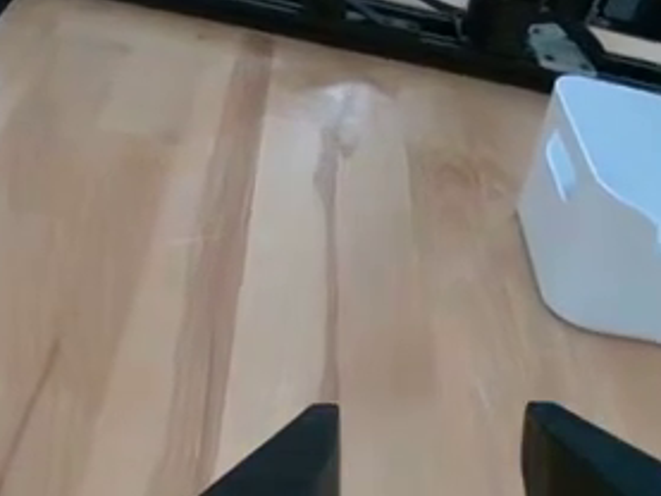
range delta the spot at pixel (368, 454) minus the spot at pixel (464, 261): -12 centimeters
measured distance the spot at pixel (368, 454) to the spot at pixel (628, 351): 17 centimeters
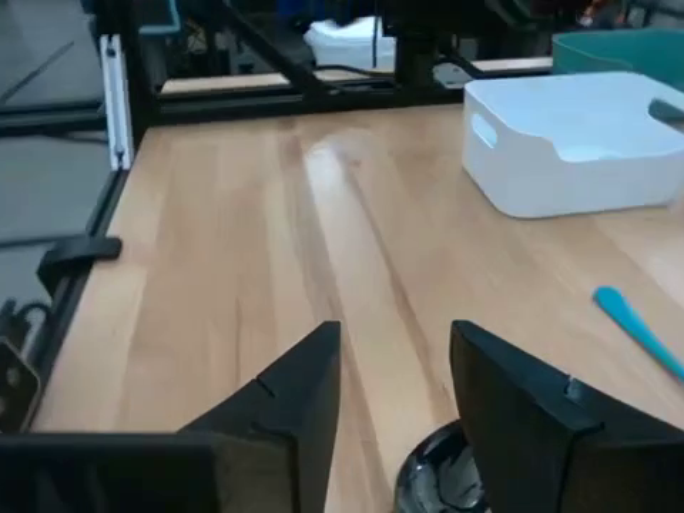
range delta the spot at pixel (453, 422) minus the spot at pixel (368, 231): -17 centimeters
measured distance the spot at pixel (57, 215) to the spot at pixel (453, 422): 215 centimeters
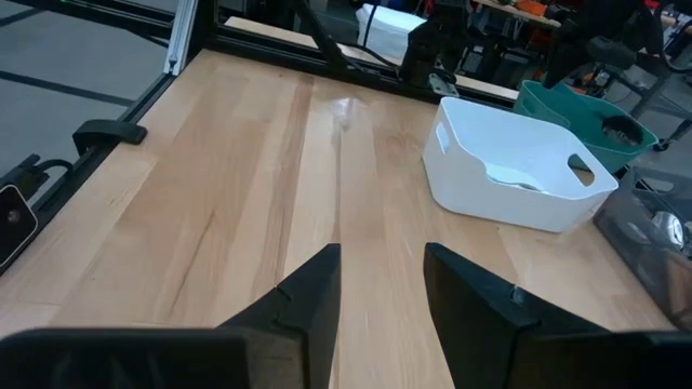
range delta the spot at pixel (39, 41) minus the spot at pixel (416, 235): 163 centimeters
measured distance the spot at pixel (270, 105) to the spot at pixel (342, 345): 34 centimeters
